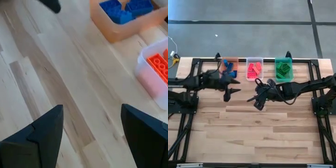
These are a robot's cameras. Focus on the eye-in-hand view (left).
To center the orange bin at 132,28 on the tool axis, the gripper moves 0.107 m right and 0.055 m up.
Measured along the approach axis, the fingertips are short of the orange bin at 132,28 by 0.267 m.
